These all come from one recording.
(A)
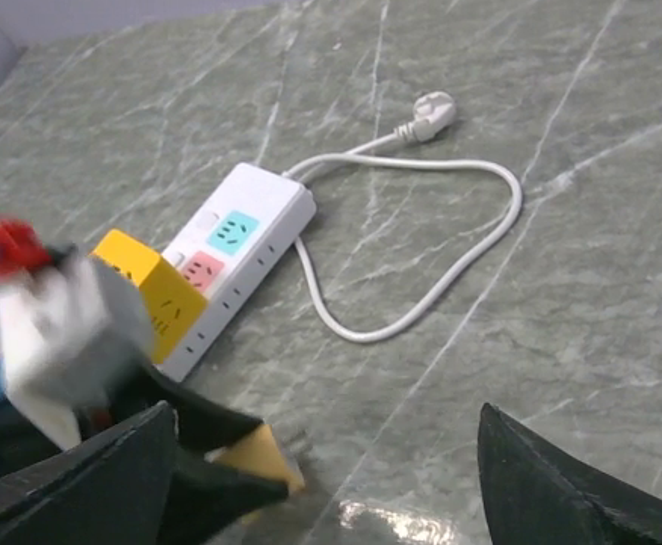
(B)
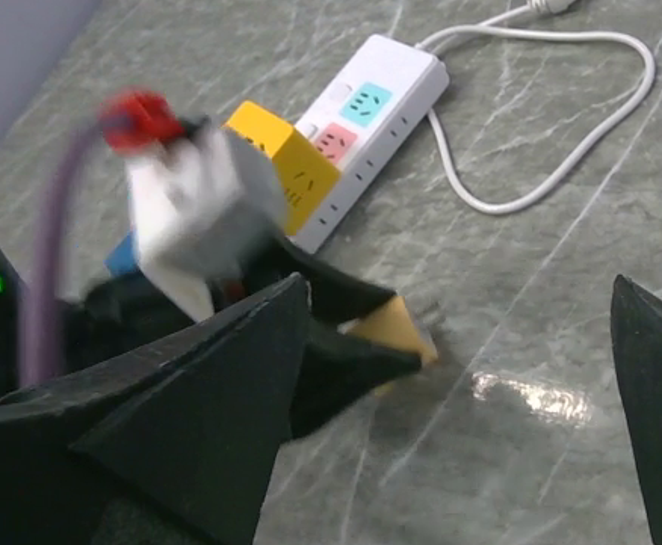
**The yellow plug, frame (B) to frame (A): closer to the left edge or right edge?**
left edge

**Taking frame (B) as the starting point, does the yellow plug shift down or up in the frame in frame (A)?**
down

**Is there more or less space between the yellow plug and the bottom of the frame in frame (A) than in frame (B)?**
less

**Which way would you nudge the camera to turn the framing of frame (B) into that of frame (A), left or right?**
right

